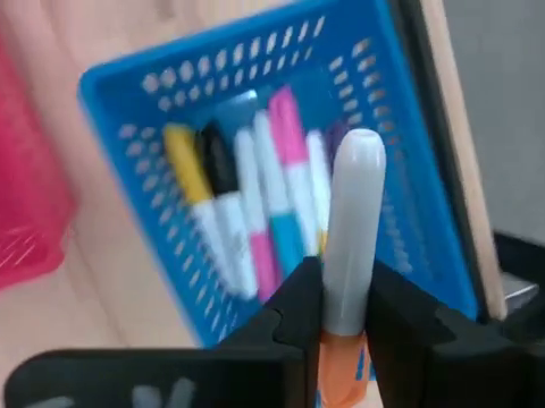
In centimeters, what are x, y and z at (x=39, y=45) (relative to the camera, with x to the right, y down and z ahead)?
(-10.4, -7.1, 17.3)

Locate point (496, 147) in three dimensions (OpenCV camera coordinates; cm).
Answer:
(74.0, -18.6, 115.1)

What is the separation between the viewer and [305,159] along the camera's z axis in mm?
183

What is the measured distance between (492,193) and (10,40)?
1310 mm

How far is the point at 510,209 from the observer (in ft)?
3.903

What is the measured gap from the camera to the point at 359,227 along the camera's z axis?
0.252ft

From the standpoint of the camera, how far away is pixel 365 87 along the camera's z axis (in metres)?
0.164

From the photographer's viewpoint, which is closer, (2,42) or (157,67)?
(157,67)

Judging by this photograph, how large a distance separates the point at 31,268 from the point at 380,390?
4.60 inches

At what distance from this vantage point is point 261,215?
184 mm

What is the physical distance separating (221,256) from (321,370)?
0.102m

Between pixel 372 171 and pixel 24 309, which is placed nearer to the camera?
pixel 372 171

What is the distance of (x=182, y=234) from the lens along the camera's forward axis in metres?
0.160

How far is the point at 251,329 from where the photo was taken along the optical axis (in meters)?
0.066

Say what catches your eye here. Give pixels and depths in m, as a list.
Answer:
- blue basket (168, 103): 0.168 m

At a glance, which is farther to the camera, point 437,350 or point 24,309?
point 24,309

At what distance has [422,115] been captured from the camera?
0.188m

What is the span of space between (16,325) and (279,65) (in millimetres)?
177
